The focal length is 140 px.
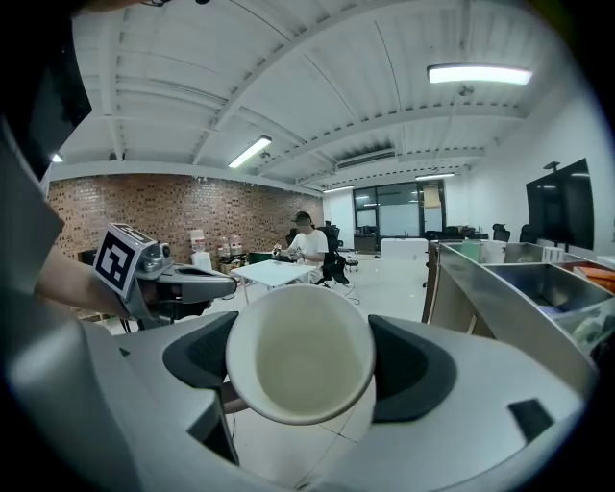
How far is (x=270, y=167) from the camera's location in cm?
332.7

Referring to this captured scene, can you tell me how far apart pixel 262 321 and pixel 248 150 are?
255.1 centimetres

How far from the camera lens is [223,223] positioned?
2999 millimetres

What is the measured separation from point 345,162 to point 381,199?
2309 millimetres

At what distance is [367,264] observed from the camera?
153.22 inches

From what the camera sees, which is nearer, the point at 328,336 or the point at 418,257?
the point at 328,336

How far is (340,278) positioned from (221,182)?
3.188 meters

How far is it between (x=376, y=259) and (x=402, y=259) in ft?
2.722

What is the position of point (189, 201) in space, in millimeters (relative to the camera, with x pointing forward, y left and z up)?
(2399, 2237, 843)

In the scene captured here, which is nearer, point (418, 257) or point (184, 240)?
point (184, 240)

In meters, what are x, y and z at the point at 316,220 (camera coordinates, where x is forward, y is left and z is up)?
(5.996, -0.591, 0.971)

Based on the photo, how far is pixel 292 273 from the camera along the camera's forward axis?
1322 millimetres

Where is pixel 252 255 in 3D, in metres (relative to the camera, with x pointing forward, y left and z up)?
(3.299, 1.179, -0.269)

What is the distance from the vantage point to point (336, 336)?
7.6cm

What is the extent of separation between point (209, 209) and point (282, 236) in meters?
2.273

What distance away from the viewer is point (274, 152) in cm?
288.4

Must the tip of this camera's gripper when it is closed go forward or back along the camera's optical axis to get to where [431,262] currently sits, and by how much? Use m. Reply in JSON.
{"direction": "forward", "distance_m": 0.489}

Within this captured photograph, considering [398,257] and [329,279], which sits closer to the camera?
[329,279]

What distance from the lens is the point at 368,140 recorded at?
2506 millimetres

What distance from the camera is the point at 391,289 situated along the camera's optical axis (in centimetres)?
225.4

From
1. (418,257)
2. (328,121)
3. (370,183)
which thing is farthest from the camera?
(370,183)

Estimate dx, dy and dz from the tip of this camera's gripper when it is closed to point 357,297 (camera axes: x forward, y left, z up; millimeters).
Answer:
(2068, -900, -814)

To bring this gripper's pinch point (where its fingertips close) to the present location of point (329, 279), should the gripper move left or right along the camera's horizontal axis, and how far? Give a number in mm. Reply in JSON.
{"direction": "right", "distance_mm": 395}

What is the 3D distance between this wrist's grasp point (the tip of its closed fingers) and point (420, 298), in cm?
259.8

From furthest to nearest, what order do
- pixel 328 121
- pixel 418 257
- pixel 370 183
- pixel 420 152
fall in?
1. pixel 370 183
2. pixel 418 257
3. pixel 420 152
4. pixel 328 121

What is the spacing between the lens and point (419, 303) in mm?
1681

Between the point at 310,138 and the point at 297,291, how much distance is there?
3207 millimetres
